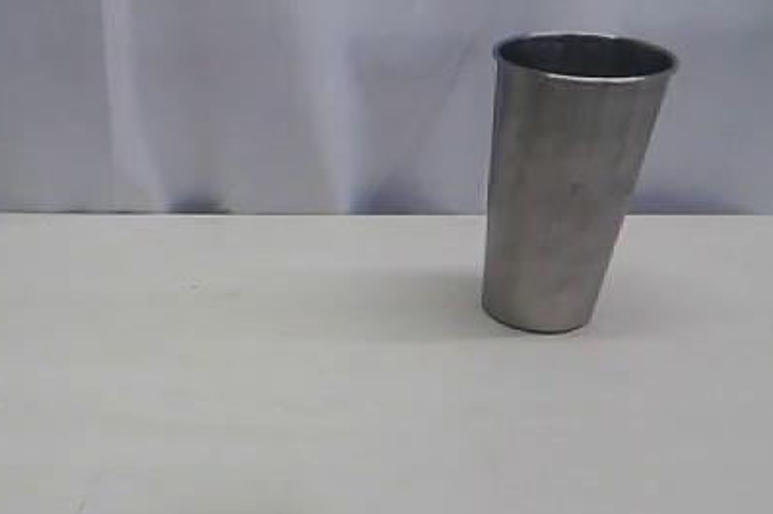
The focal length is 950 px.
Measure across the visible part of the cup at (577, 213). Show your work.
Real span ≈ 15.5 cm
Opposite edges: (572, 328), (586, 33)
Span in pixels = sqrt((586 - 572)^2 + (328 - 33)^2) = 295 px
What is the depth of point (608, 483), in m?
0.422
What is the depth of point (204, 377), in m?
0.495
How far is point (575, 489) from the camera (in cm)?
41.8
